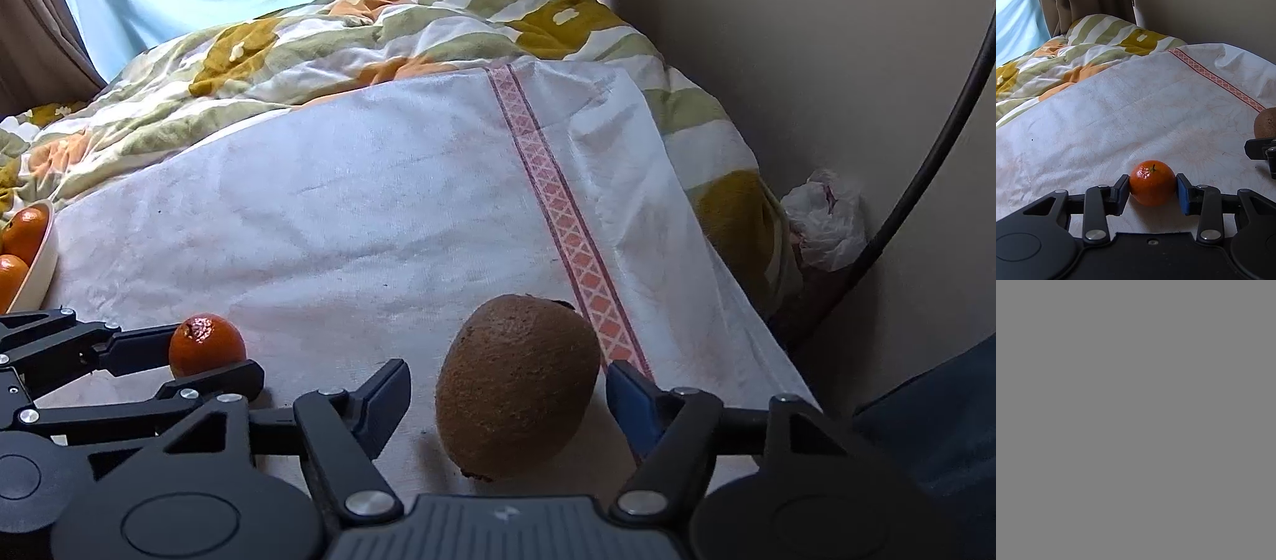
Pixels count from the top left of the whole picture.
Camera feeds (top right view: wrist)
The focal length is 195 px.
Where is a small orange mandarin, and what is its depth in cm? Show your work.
Position in the image: (1152, 183)
Opposite edges: (1152, 160), (1152, 206)
Span in pixels = 206 − 160 = 46 px
Physical span ≈ 3.5 cm
Depth = focal length × physical span / span in pixels = 195 × 3.5 / 46 = 14.8 cm
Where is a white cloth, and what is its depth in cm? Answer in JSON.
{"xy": [1130, 121], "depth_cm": 22.7}
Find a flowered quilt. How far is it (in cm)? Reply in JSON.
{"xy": [1052, 71], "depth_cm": 65.8}
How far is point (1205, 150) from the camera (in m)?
0.192
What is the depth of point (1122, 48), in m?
0.764
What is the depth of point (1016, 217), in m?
0.061
